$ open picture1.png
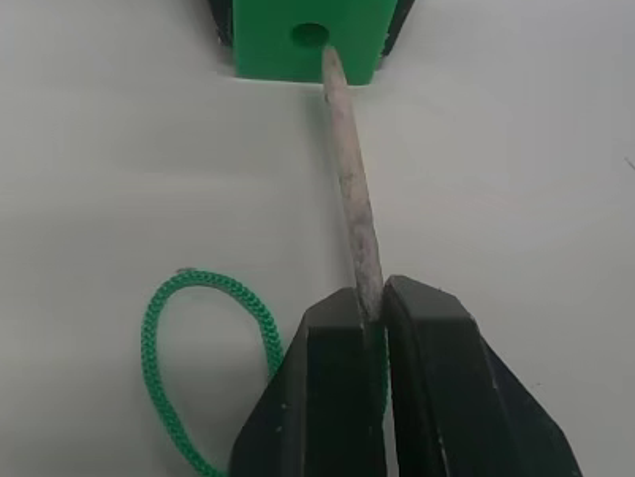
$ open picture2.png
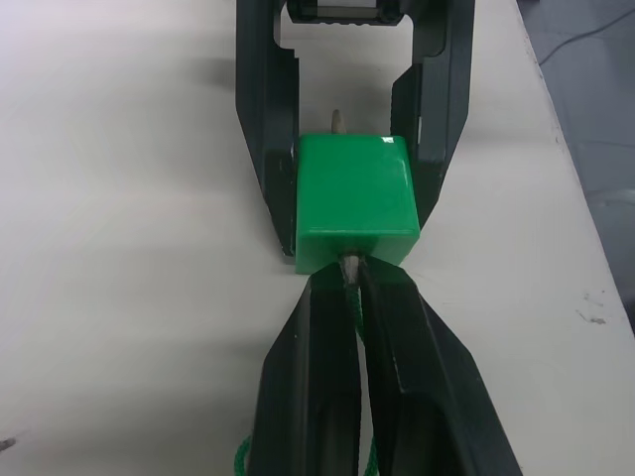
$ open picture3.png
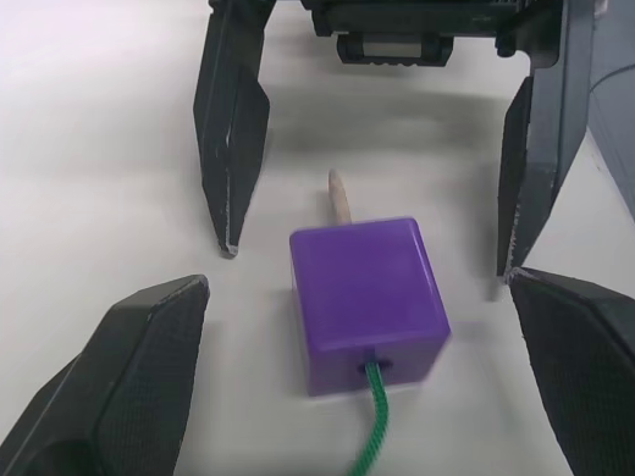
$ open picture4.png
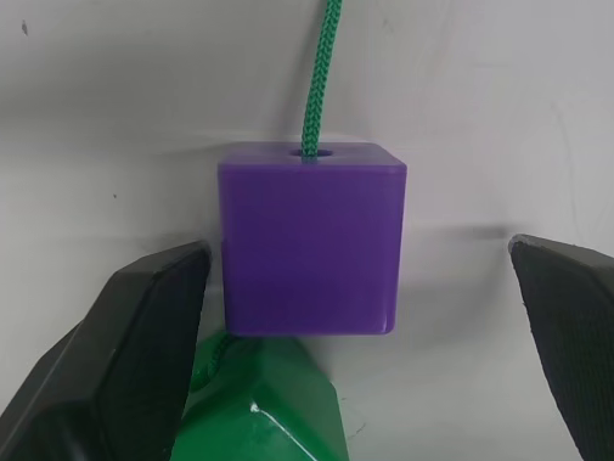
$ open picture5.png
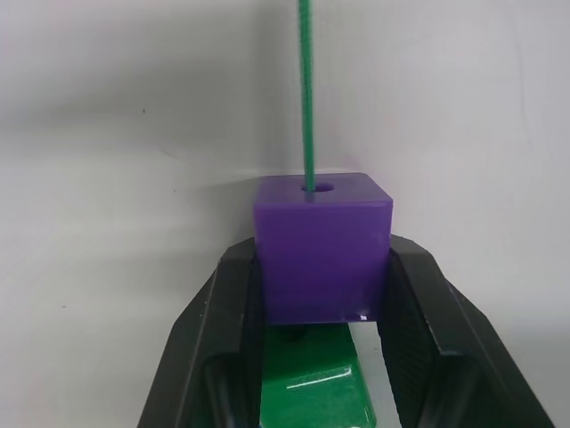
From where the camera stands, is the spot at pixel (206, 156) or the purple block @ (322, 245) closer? The purple block @ (322, 245)
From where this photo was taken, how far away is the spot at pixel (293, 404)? 89 mm
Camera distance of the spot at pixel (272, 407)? 88 mm
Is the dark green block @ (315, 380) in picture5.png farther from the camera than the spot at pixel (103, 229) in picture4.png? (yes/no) No
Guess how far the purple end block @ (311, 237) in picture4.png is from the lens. 81 mm
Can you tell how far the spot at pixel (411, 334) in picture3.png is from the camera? 93 mm
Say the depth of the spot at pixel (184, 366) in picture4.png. 83 mm
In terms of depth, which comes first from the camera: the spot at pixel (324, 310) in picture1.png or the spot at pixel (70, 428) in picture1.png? The spot at pixel (324, 310) in picture1.png
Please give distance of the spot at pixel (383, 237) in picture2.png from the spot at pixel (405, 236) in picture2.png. 5 mm
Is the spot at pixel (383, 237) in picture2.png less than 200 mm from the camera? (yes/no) Yes
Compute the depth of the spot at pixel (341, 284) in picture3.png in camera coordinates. 99 mm
